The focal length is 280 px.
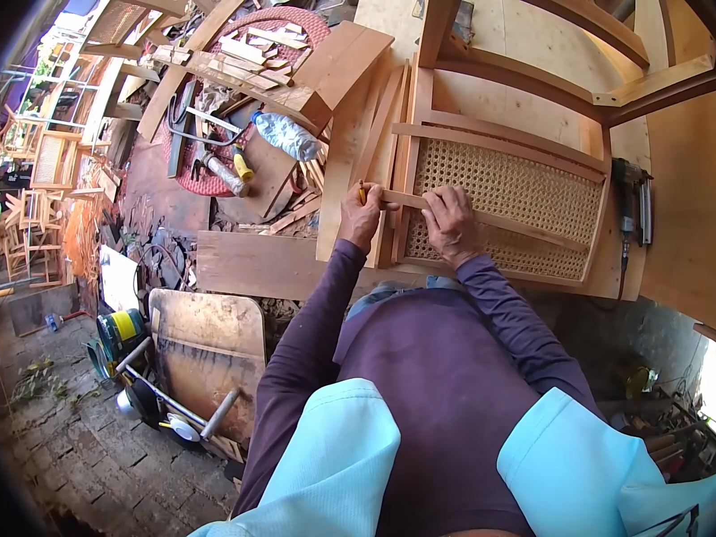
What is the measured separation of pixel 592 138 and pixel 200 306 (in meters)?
1.692

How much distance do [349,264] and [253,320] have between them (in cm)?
95.2

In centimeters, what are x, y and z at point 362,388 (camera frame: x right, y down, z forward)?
(0.2, 8.1, 17.3)

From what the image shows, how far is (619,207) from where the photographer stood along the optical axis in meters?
0.464

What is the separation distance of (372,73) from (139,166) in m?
1.836

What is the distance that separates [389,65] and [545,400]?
66.3cm

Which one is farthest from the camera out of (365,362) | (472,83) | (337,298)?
(472,83)

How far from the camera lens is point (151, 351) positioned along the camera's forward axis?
1418 mm

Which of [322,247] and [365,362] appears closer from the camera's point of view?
[365,362]

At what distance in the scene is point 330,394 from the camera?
16.7cm

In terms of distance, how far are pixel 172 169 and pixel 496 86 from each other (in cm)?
87.4

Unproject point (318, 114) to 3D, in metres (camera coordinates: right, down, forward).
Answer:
(-0.081, -0.296, 0.468)

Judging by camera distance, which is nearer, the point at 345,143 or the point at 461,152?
the point at 461,152

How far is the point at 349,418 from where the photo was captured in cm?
14.6

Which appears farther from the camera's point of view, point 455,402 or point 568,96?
point 568,96

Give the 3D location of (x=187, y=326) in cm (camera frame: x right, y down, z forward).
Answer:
(-95.1, 31.8, 129.1)

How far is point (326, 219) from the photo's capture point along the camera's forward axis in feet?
1.914

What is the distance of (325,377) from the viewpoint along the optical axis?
377mm

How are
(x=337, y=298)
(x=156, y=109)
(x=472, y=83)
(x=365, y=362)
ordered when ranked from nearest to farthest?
(x=365, y=362)
(x=337, y=298)
(x=472, y=83)
(x=156, y=109)

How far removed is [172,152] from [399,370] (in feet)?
2.651

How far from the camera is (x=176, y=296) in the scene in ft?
4.239

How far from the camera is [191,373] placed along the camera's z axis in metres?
1.308

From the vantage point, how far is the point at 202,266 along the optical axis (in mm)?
1225
